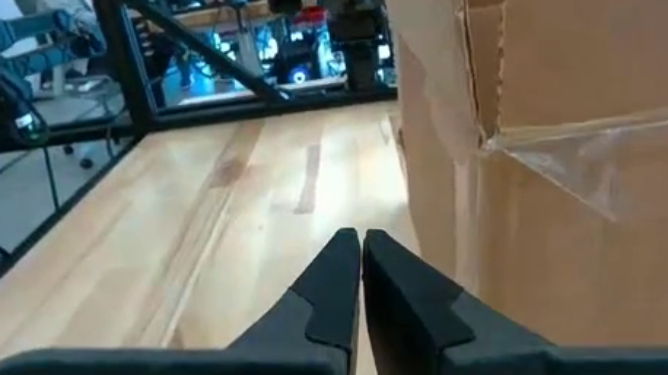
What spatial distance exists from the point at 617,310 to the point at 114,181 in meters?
0.583

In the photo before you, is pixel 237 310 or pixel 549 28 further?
pixel 237 310

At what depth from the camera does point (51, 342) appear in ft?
1.189

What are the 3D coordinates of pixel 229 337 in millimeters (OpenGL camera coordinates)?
(-75, -108, -343)

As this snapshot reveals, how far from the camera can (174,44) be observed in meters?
0.673

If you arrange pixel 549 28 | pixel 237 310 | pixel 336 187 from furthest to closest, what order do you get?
pixel 336 187, pixel 237 310, pixel 549 28

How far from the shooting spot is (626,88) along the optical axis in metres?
0.155

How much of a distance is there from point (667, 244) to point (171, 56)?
657 millimetres

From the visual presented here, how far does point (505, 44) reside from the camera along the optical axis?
15.0 centimetres

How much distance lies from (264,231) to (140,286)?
122mm

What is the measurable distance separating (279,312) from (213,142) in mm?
647

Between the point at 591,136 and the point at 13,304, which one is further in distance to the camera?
the point at 13,304

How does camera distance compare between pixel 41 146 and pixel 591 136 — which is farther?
pixel 41 146

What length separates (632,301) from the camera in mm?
195

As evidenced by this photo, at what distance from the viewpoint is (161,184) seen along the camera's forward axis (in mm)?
584

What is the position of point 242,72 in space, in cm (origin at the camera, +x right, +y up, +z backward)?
(-13.2, 16.7, -67.9)

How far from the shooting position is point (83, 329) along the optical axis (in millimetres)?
372

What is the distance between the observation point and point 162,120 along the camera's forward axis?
0.716 m

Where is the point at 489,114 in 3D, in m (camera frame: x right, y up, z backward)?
(0.053, 0.025, -0.161)

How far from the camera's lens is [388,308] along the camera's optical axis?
80 millimetres

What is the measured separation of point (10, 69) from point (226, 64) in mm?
311

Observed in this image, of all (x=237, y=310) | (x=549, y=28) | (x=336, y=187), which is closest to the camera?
(x=549, y=28)
